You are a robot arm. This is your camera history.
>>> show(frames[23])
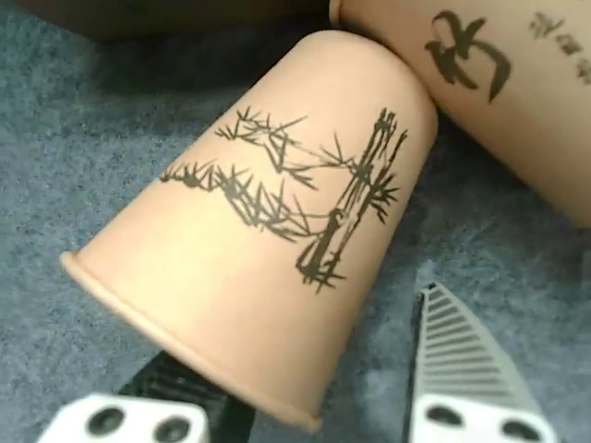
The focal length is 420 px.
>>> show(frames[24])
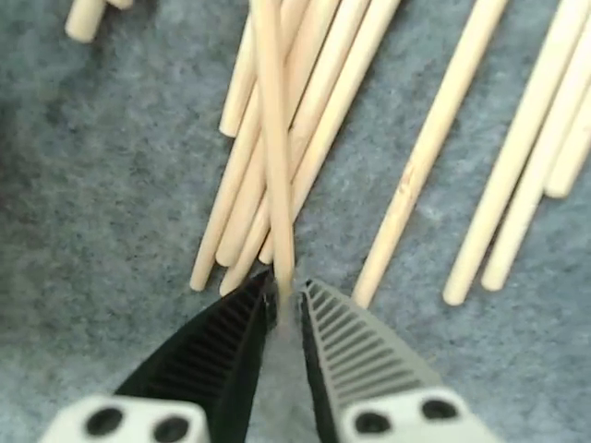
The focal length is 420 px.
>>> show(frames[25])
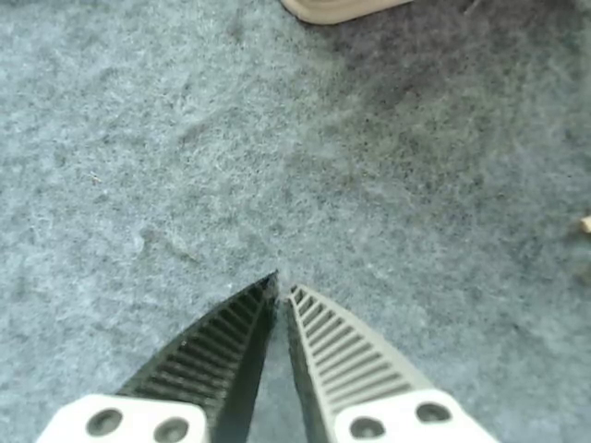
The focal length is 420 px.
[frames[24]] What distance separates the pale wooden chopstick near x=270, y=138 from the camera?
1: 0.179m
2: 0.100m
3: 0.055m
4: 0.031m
2
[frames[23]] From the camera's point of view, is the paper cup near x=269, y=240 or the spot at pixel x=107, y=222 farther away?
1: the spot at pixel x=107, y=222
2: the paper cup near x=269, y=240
1
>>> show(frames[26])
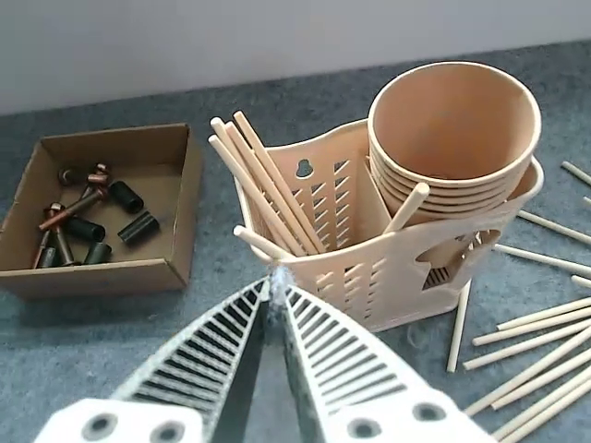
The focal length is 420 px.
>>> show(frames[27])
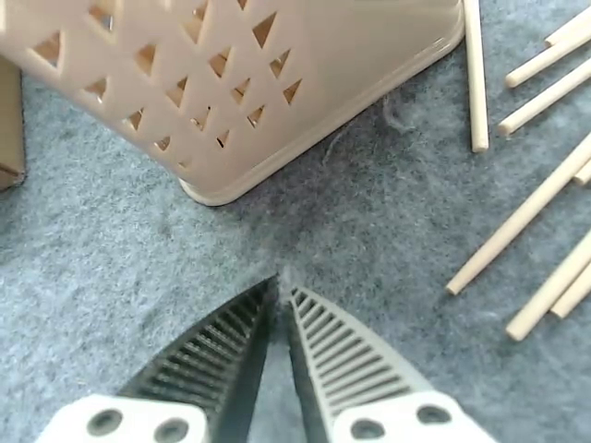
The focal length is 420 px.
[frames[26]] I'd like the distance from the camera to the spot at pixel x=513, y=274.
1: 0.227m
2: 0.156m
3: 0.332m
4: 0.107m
3
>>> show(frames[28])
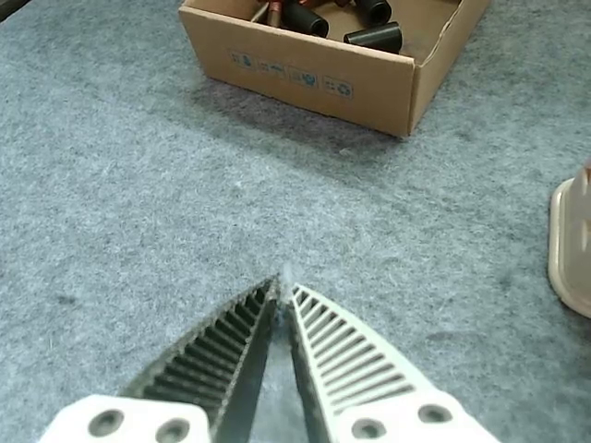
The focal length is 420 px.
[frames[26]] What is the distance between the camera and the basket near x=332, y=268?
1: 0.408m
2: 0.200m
2
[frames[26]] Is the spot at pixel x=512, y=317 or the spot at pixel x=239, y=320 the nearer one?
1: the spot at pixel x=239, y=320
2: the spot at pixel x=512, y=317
1
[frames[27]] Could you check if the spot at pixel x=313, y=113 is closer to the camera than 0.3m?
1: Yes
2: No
1
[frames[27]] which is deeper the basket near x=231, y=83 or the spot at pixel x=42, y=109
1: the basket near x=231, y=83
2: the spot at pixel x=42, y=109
2
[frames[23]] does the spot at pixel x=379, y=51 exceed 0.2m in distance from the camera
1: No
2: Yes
1
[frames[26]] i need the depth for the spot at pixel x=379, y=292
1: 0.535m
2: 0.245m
2
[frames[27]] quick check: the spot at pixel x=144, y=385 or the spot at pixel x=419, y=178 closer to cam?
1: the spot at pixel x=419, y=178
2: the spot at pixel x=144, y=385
2
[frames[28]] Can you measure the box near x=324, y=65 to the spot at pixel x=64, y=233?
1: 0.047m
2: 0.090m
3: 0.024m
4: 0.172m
4
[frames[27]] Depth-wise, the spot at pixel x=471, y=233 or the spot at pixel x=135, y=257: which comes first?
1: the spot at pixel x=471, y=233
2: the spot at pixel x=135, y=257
1
